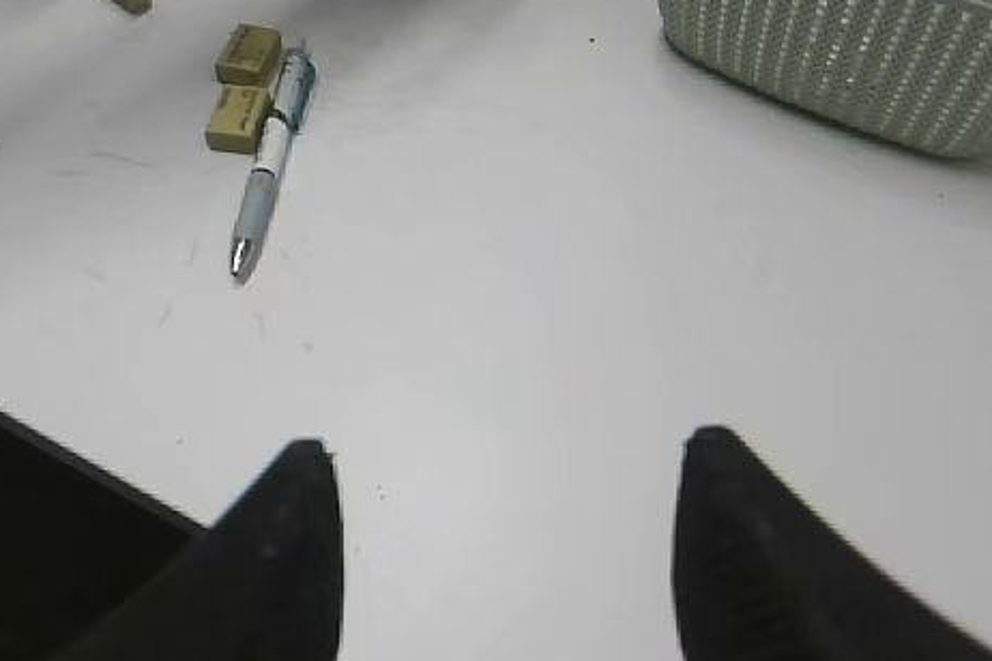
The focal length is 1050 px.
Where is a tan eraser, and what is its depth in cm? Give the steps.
Pixel: (250, 59)
Edges: (223, 50), (278, 61)
Apparent span = √((278 - 223)² + (61 - 50)²) = 56 px
True span ≈ 2.5 cm
Depth = focal length · true span / apparent span = 1050 · 2.5 / 56 = 46.9 cm
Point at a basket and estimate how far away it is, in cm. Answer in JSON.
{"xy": [956, 7], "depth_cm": 41.8}
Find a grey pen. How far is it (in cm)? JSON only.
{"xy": [297, 71], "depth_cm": 49.8}
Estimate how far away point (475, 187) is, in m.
0.462
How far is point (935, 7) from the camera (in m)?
0.422
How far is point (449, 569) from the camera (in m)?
0.352
